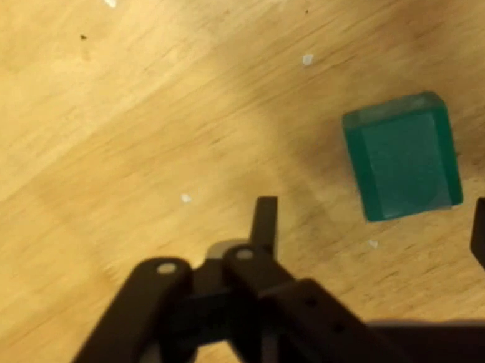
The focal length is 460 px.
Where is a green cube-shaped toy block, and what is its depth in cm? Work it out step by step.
Pixel: (399, 140)
Edges: (352, 166), (453, 146)
Apparent size = √((453 - 352)² + (166 - 146)²) = 103 px
True size ≈ 3.7 cm
Distance = focal length × true size / apparent size = 460 × 3.7 / 103 = 16.5 cm
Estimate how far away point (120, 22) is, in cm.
18.7
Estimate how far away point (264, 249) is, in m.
0.124
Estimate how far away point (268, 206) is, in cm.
14.9
